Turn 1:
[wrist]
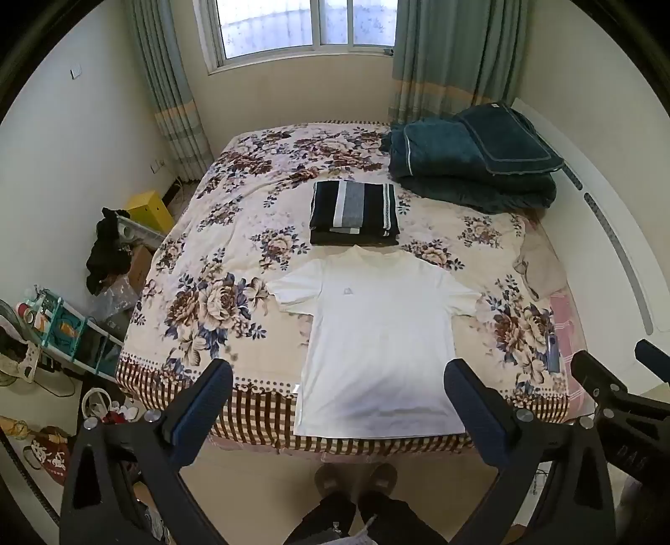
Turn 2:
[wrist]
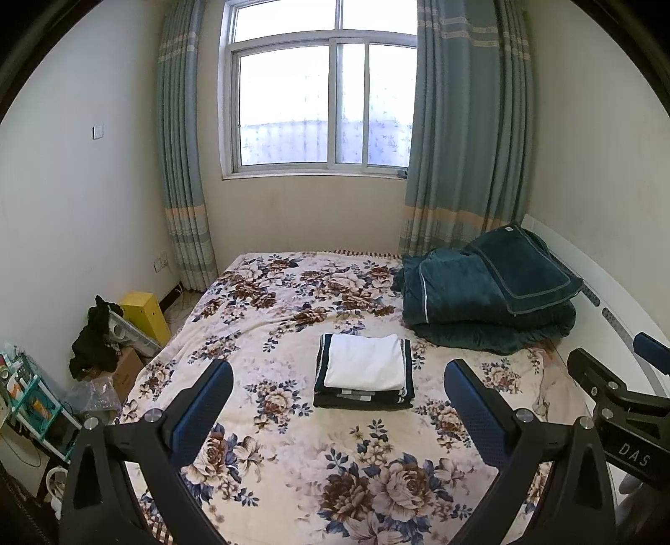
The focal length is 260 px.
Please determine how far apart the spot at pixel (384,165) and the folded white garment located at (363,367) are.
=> roughly 59.7 in
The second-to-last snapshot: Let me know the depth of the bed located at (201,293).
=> roughly 33.3 in
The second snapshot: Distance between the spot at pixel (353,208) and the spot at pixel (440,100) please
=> roughly 38.9 in
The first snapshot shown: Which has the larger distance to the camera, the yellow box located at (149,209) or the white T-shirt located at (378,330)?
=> the yellow box
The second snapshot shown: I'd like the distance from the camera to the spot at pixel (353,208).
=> roughly 69.4 in
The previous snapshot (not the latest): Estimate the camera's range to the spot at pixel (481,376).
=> roughly 26.5 in
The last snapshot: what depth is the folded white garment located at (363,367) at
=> roughly 28.8 in
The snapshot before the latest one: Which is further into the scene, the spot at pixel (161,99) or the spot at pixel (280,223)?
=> the spot at pixel (161,99)
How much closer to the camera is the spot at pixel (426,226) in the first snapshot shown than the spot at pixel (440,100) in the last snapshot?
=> 7.5 in
